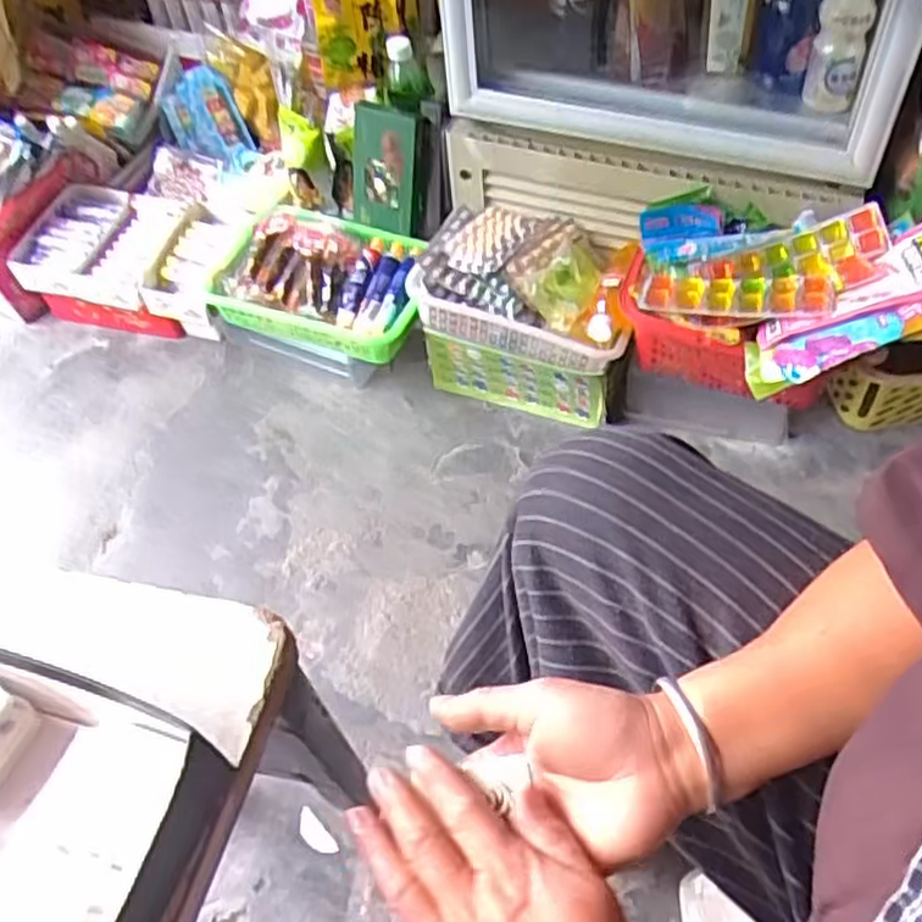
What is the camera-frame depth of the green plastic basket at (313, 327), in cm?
111.5
